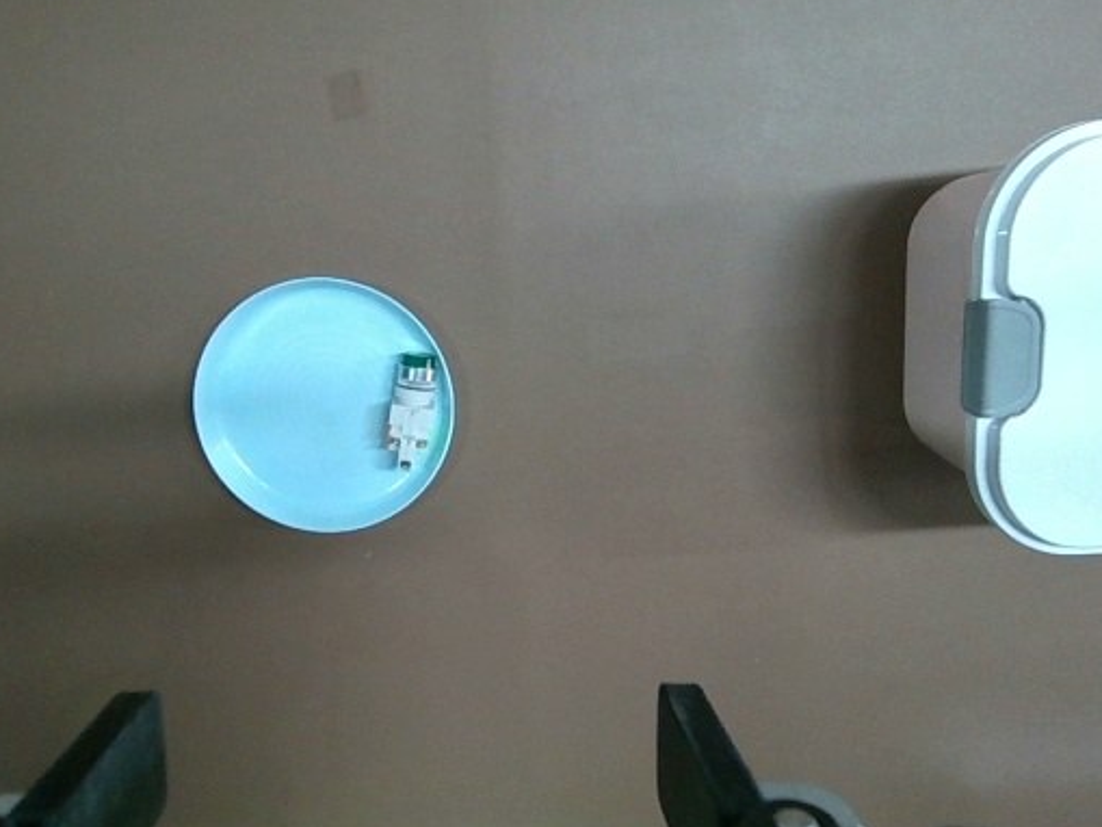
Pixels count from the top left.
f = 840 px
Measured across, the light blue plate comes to 0.186 meters.
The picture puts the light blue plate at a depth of 0.603 meters.
